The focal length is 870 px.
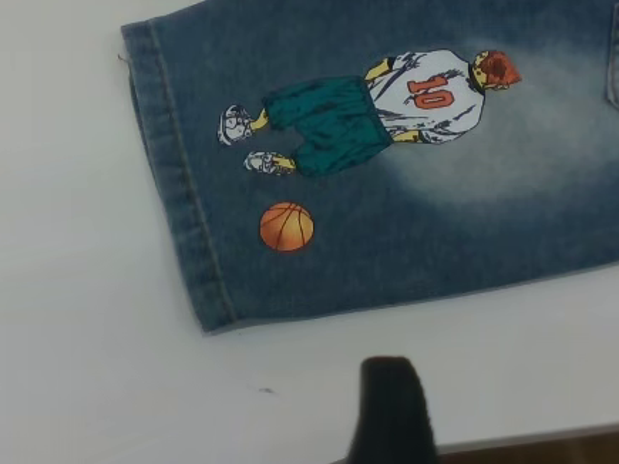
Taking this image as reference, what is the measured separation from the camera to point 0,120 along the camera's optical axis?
468mm

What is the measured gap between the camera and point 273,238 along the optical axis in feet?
1.43

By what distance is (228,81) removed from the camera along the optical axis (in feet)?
1.58

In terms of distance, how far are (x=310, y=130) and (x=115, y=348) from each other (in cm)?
15.5

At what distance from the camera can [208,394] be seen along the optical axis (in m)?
0.40

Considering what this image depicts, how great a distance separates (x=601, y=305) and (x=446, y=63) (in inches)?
6.24

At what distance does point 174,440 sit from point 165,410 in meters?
0.01

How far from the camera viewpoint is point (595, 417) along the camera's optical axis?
1.297ft

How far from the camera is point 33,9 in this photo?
0.51 m

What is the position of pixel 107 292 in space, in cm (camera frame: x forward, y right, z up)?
(41.9, -9.8, -2.9)

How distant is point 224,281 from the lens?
0.42 meters

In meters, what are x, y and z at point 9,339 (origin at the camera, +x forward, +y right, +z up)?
(0.404, -0.140, -0.050)

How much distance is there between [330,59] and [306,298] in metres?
0.15

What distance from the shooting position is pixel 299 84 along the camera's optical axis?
0.48 meters

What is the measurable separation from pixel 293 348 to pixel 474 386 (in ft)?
0.28

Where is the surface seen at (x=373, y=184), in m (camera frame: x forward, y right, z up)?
(0.453, 0.033, 0.025)

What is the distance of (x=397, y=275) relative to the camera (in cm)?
42.8

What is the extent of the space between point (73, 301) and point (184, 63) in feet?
0.50
